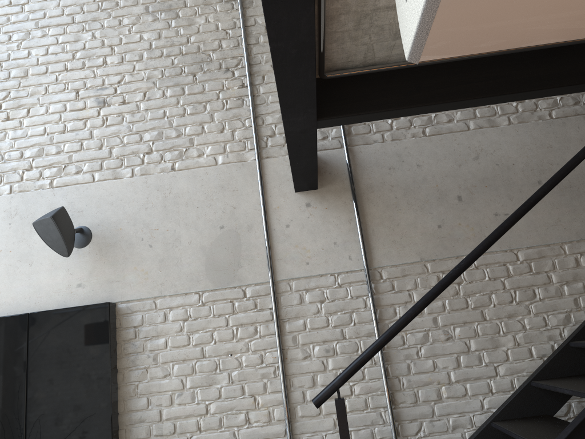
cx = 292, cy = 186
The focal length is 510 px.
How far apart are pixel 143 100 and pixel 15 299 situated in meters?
1.48

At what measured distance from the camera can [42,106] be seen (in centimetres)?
347

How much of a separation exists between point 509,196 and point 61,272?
9.17 ft

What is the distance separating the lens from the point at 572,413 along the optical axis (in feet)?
9.03

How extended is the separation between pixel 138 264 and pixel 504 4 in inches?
117

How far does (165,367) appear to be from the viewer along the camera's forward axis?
2938mm

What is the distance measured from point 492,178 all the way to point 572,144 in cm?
56

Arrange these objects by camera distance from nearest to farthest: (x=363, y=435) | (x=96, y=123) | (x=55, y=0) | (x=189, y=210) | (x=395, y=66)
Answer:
(x=395, y=66) → (x=363, y=435) → (x=189, y=210) → (x=96, y=123) → (x=55, y=0)

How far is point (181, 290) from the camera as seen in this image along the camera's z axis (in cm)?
305

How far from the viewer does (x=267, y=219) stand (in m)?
3.13

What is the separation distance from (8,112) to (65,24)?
0.76 meters

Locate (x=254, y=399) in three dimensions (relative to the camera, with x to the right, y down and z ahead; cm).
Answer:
(-21, 120, 286)

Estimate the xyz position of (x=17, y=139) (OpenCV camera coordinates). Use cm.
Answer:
(-185, -32, 341)

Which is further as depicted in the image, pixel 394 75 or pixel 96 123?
pixel 96 123

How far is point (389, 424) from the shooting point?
279 centimetres

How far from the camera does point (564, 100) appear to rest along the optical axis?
3.27 m

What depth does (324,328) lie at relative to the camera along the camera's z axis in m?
2.95

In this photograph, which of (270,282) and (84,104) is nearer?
(270,282)

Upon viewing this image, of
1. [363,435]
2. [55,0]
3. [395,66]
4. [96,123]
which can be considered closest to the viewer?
[395,66]

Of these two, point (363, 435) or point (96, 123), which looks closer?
point (363, 435)

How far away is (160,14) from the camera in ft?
11.9

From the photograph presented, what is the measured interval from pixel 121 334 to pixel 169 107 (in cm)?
149

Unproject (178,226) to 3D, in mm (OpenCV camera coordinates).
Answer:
(-714, 247, 3165)
